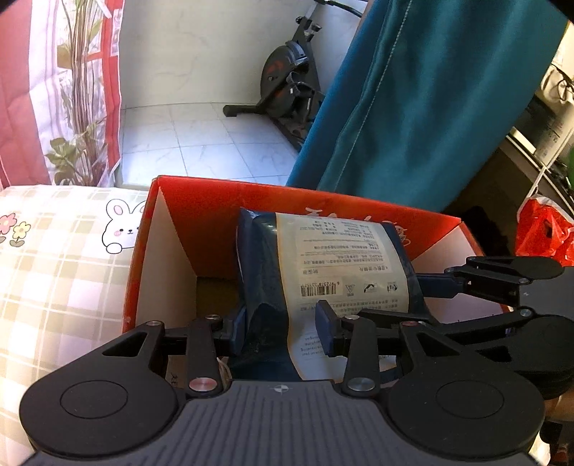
1. Report the point-to-point distance between the spot at pixel (352, 158) and the open red cardboard box near (251, 201).
227 mm
2. Measure the teal curtain near (431, 108) to the dark blue soft package near (323, 272), straight line.
297 mm
3. how far the exercise bike near (291, 82) from the spot at pixel (323, 81)
220 mm
4. I'm trying to figure out if the dark blue soft package near (323, 272) or the open red cardboard box near (251, 201) is closer to the camera. Which?
the dark blue soft package
5. What's nearer the camera in this picture, the spot at pixel (352, 158) or the exercise bike near (291, 82)?
the spot at pixel (352, 158)
6. Next: the teal curtain near (431, 108) or the spot at pixel (210, 296), which is closer to the camera?
the spot at pixel (210, 296)
7. Range to the spot at pixel (401, 56)?
237 mm
8. which of the spot at pixel (102, 298) and the spot at pixel (293, 356) does the camera see from farther away
the spot at pixel (102, 298)
